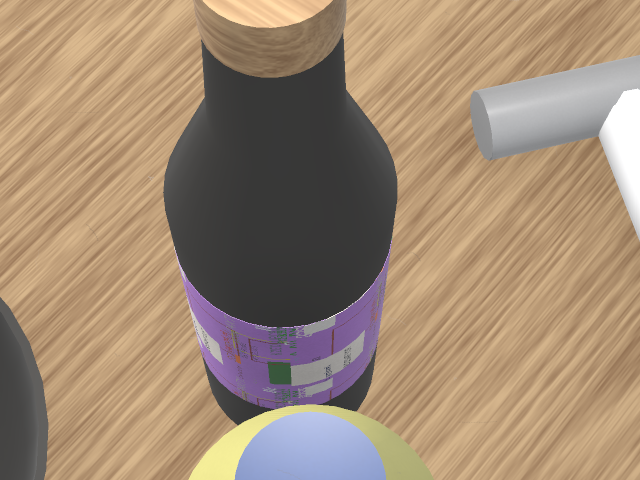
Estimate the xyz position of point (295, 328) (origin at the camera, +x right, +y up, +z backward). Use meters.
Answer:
(-0.006, -0.023, -0.324)

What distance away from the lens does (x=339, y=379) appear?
0.378 metres

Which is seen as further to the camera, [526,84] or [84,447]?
[526,84]

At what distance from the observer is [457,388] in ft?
1.430

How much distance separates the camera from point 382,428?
0.299 metres

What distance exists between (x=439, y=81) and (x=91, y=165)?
0.461 ft

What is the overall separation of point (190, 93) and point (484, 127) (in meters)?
0.117

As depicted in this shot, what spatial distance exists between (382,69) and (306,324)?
0.632 feet

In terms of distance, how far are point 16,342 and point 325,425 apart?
0.585 ft

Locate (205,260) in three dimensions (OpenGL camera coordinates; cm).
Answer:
(-2.8, -0.5, -30.2)

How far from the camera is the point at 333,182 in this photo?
0.923ft

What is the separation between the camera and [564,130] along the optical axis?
1.502ft

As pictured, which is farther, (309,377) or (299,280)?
(309,377)

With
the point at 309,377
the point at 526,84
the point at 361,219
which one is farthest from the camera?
the point at 526,84

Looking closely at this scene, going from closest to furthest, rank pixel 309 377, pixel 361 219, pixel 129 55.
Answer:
pixel 361 219 → pixel 309 377 → pixel 129 55

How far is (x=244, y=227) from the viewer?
28.7 centimetres

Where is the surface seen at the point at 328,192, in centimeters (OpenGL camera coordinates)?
(0.2, 1.1, -28.2)

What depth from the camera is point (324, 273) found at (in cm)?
29.9

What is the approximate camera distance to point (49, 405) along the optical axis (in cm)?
43.3

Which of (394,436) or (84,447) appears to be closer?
(394,436)

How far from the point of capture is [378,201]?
30.1 cm

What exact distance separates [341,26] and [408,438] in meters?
0.220

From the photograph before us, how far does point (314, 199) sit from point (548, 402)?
0.186 m
